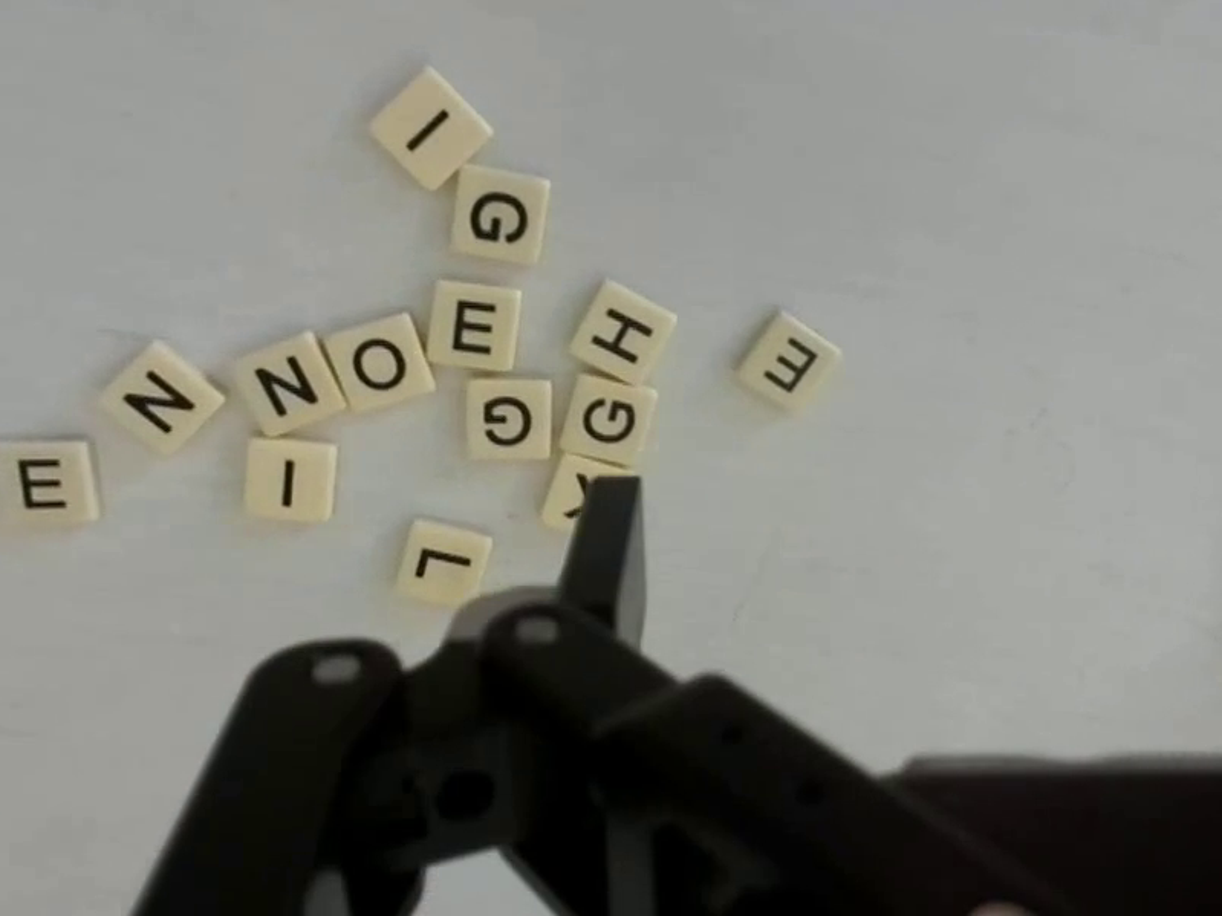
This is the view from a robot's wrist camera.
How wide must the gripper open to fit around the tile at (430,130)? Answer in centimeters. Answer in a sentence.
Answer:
The tile at (430,130) measures 1.8 centimeters across.
